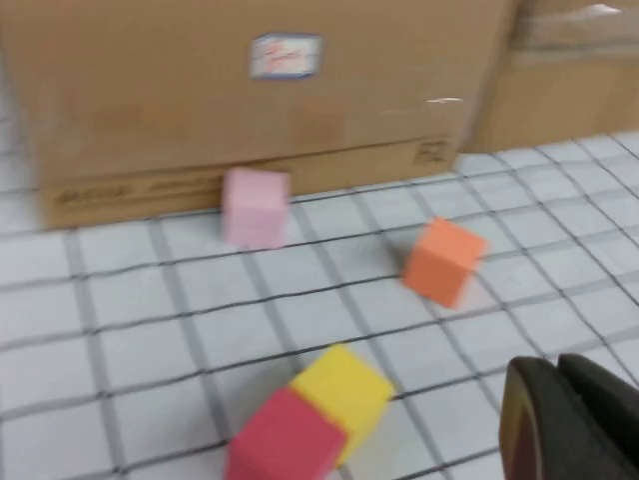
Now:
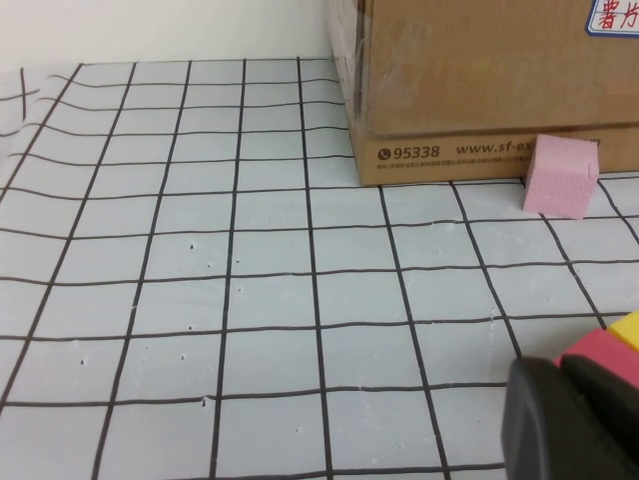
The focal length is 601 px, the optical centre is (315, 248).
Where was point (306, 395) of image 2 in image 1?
out of view
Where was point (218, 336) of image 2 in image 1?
out of view
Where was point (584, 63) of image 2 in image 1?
[263, 102]
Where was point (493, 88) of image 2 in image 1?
[176, 128]
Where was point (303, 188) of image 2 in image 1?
out of view
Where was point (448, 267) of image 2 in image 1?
[146, 321]
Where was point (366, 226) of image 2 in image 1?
[53, 280]
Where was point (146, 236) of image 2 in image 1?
out of view
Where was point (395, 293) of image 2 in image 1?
[84, 362]
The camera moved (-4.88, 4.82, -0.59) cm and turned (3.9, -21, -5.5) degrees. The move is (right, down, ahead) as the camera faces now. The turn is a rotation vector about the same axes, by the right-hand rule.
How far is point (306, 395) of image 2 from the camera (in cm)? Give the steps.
In image 1: out of view, so can't triangulate
Estimated depth ≈ 27.8 cm
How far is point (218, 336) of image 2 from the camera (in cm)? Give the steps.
In image 1: out of view, so can't triangulate
Estimated depth ≈ 30.5 cm
